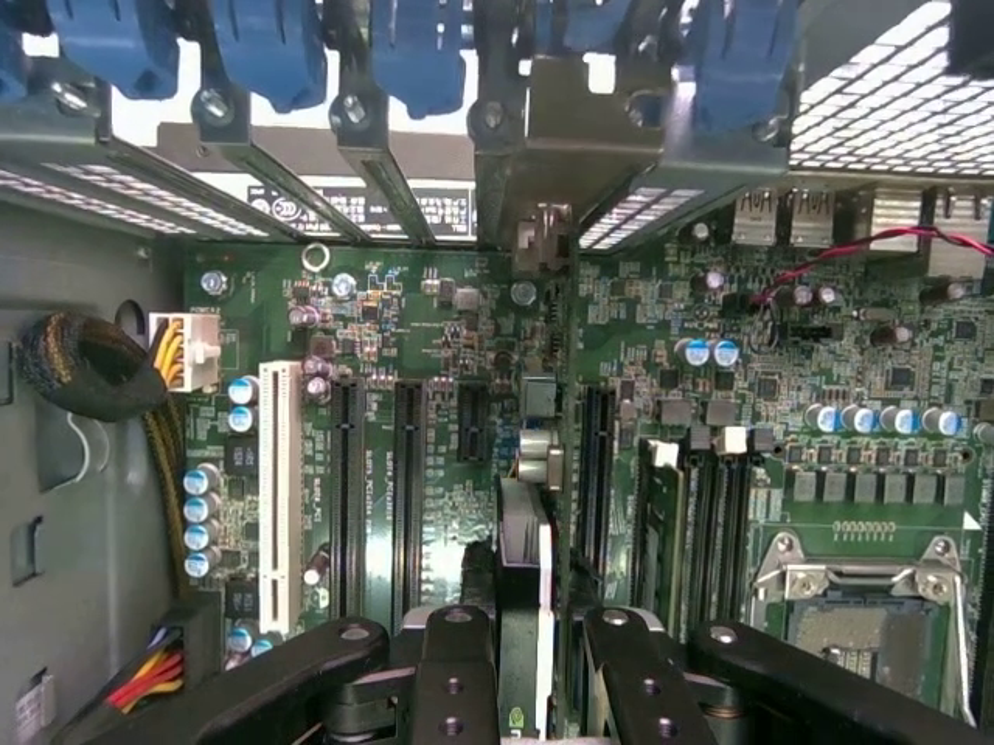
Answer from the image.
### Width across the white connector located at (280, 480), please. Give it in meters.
Something like 0.014 meters.

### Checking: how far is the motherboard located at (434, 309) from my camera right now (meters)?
About 0.200 meters from the camera.

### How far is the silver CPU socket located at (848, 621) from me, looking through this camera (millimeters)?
I'd say 210 millimeters.

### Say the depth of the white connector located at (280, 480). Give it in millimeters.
Estimated at 192 millimeters.

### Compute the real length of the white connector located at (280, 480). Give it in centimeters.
It's about 8.7 centimeters long.

